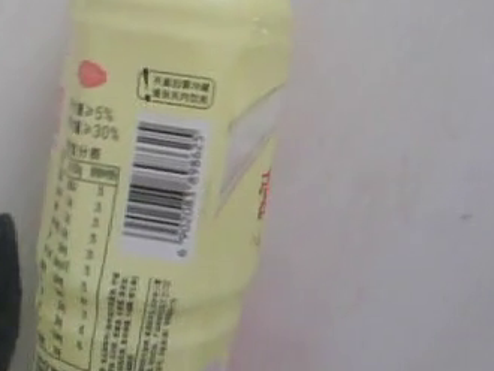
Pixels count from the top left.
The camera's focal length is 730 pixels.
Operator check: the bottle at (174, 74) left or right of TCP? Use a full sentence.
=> The side of the gripper that the bottle at (174, 74) is on is the left.
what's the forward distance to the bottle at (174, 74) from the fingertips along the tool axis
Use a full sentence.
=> The forward offset of the bottle at (174, 74) from the gripper's fingertips along the tool axis is 65 mm.
